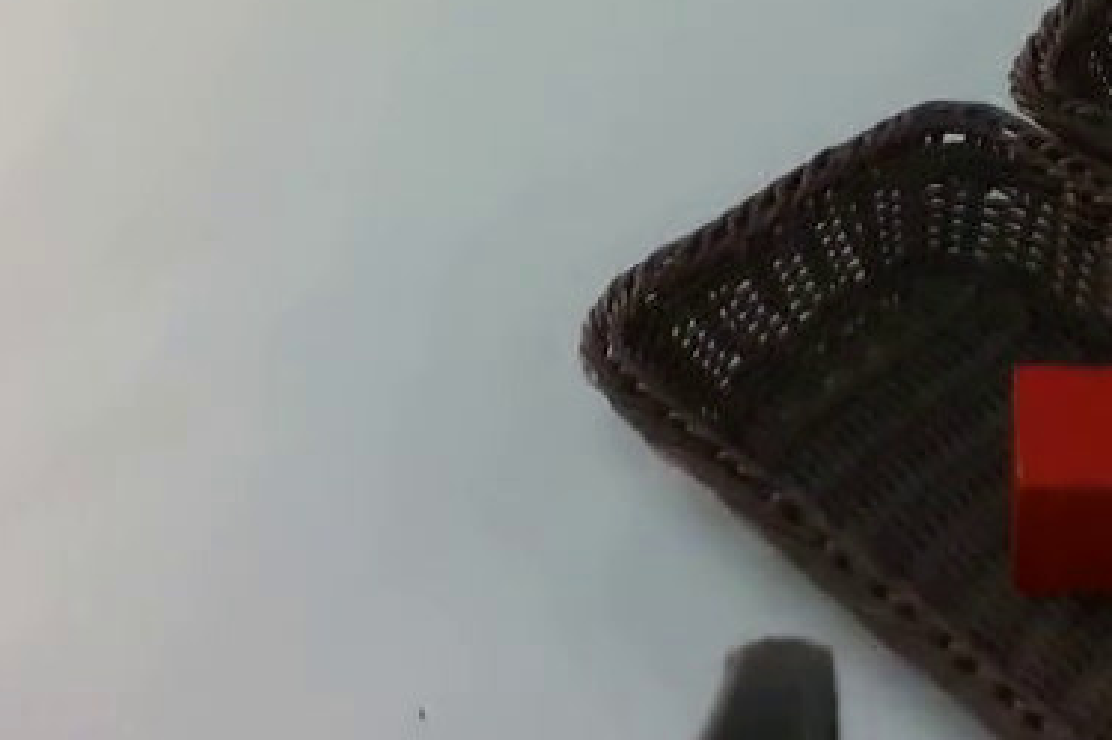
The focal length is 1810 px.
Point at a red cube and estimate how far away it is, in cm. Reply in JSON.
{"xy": [1101, 491], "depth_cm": 52.5}
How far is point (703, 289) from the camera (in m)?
0.62
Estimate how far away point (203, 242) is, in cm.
73.6
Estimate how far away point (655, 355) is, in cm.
60.5
